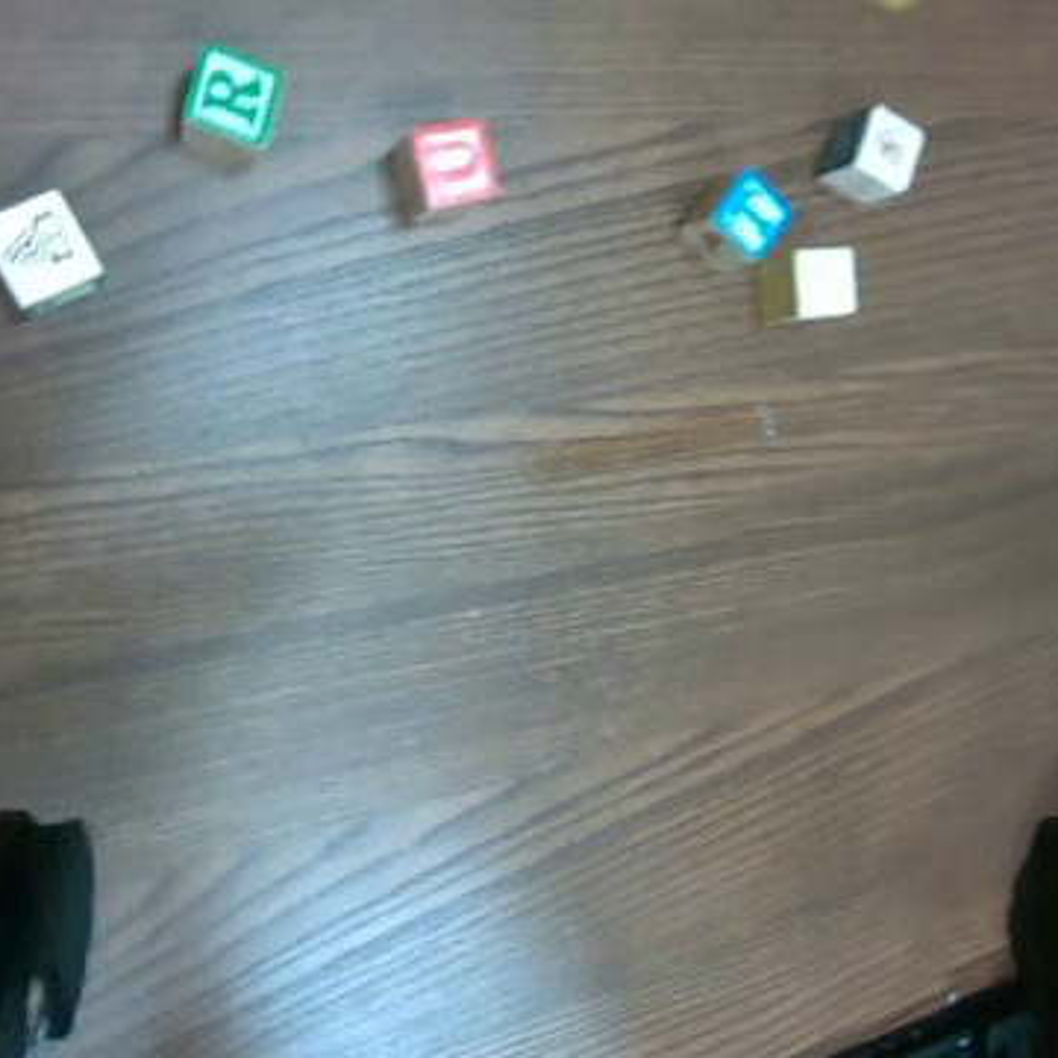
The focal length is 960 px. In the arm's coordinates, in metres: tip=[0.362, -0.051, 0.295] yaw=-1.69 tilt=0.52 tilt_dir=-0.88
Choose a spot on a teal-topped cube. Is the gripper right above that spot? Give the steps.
Teal-topped cube: pixel (236, 83)
Spot straight below the gripper: (227, 548)
Error right in the picture ≈ 0.002 m
Error up in the picture ≈ 0.168 m
Picture right, in the arm's axes = (cos(yaw), sin(yaw)) = (cos(-1.69), sin(-1.69)) = (-0.119, -0.993)
Picture up, in the arm's axes = (-sin(yaw), cos(yaw)) = (0.993, -0.119)
Move = error right × picture right + error up × picture up = 0.002 × (-0.119, -0.993) + 0.168 × (0.993, -0.119) = (0.167, -0.022) m
Target = tip + move = (0.362, -0.051) + (0.167, -0.022) = (0.529, -0.073) m
Length of the move = √(0.167² + (-0.022)²) = 0.168 m
Lined up (within 0.02 m)? 0.168 ≥ 0.02, so no
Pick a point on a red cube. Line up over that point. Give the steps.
Red cube: pixel (445, 174)
Spot straight below the gripper: (227, 548)
Error right in the picture ≈ 0.079 m
Error up in the picture ≈ 0.144 m
Picture right, in the arm's axes = (cos(yaw), sin(yaw)) = (cos(-1.69), sin(-1.69)) = (-0.119, -0.993)
Picture up, in the arm's axes = (-sin(yaw), cos(yaw)) = (0.993, -0.119)
Move = error right × picture right + error up × picture up = 0.079 × (-0.119, -0.993) + 0.144 × (0.993, -0.119) = (0.134, -0.096) m
Target = tip + move = (0.362, -0.051) + (0.134, -0.096) = (0.496, -0.147) m
Length of the move = √(0.134² + (-0.096)²) = 0.165 m
Lined up already (within 0.02 m)? 0.165 ≥ 0.02, so no
